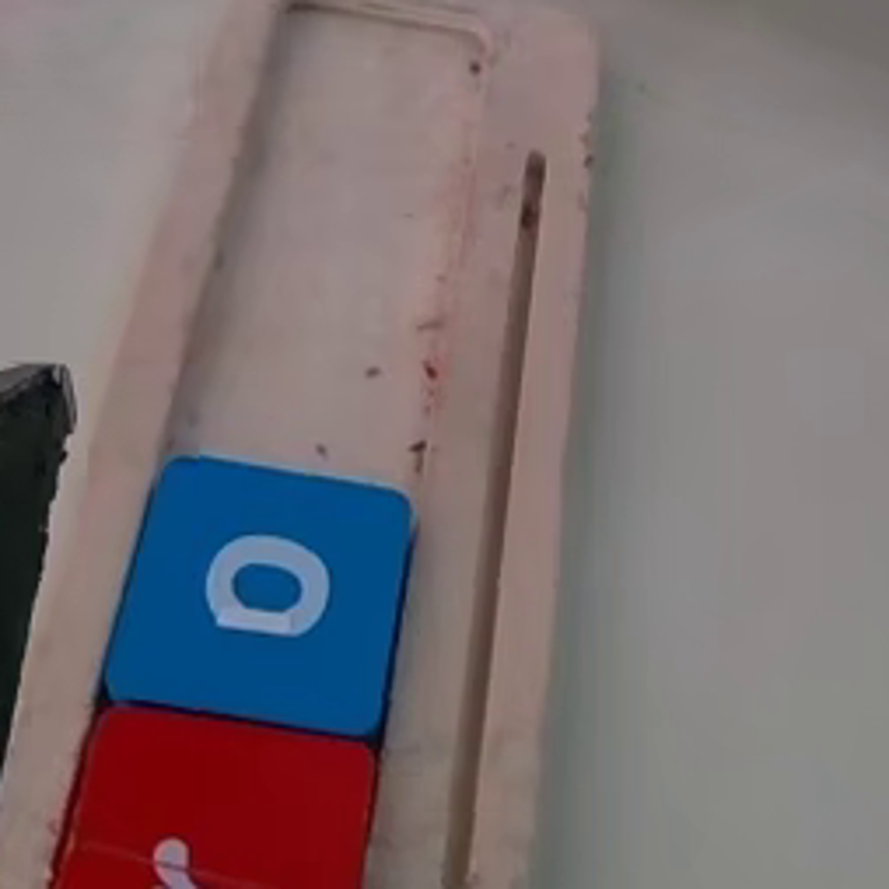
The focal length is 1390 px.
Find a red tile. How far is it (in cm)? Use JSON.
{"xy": [218, 841], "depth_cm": 14.3}
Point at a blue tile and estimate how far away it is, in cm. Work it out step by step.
Pixel: (264, 572)
Opposite edges: (131, 574), (397, 617)
Apparent size = √((397 - 131)² + (617 - 574)²) = 269 px
Real size ≈ 3.1 cm
Distance from the camera = focal length × real size / apparent size = 1390 × 3.1 / 269 = 16.0 cm
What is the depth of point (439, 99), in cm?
21.4
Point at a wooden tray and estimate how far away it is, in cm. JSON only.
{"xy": [365, 271], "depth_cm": 19.5}
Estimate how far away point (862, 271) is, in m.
0.208
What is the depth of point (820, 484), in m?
0.187
